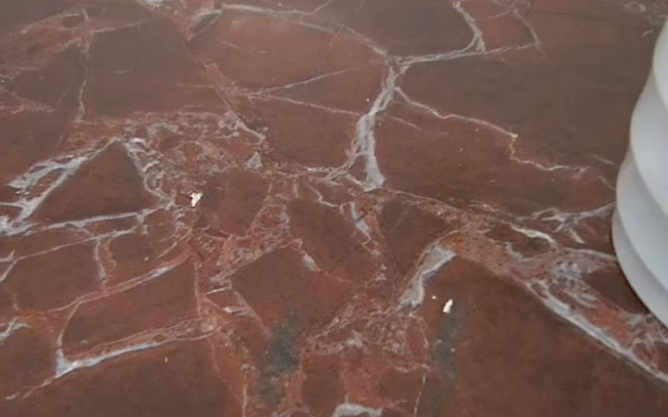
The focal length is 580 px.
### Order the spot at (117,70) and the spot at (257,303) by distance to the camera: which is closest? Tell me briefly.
Going with the spot at (257,303).

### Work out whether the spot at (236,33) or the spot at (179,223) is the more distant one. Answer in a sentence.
The spot at (236,33) is the more distant one.

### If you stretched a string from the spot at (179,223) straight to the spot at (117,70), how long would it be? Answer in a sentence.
They're about 9.6 cm apart.

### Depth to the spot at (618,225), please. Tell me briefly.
Roughly 22.0 cm from the viewpoint.

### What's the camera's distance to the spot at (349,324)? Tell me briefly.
19.7 cm.

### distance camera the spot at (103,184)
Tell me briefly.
Maybe 22.9 cm.

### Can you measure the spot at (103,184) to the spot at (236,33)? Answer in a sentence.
It's about 10.9 cm.

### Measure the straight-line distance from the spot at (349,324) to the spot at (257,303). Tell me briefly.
approx 3.3 cm

